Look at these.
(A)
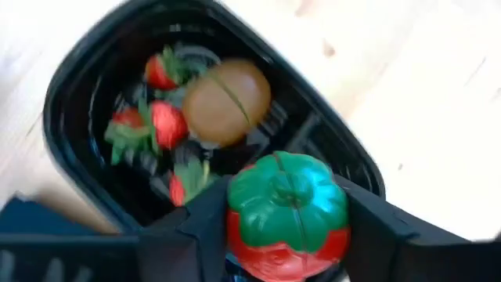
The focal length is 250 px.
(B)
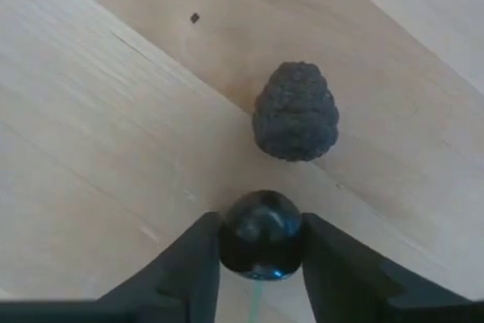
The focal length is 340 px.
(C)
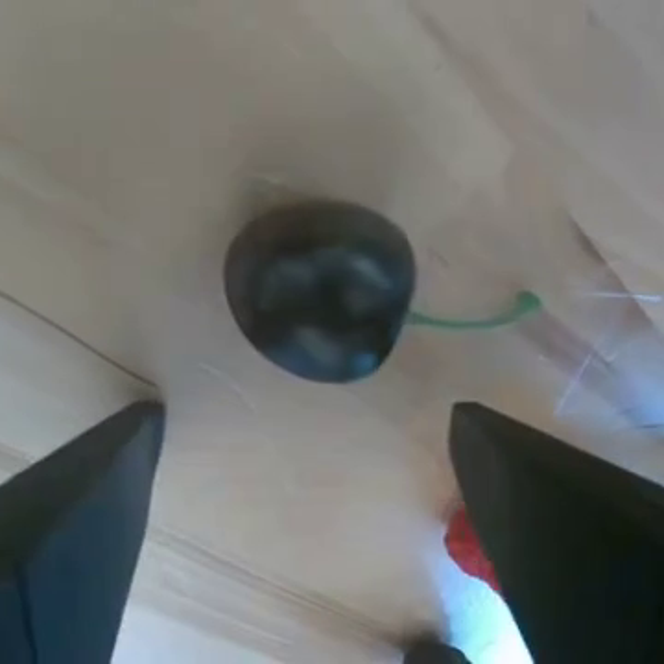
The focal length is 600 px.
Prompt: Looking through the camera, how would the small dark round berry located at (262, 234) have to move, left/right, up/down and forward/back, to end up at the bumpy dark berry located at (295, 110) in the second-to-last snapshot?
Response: Right: 0.8 cm, up: 3.3 cm, back: 0.7 cm

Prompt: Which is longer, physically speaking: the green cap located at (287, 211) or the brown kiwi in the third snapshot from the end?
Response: The brown kiwi

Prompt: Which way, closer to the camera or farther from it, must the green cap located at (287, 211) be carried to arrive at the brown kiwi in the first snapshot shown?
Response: Farther

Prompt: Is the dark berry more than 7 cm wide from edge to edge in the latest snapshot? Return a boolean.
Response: False

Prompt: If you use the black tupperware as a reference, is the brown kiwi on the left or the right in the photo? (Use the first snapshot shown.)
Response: Right

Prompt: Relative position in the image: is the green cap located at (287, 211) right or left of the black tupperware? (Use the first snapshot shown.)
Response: Right

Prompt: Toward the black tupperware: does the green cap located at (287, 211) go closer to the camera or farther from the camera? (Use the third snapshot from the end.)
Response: Farther

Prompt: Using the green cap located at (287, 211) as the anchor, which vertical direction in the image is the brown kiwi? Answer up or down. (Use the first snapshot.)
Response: Up

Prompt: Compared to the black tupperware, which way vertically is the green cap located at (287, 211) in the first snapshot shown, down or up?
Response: Down

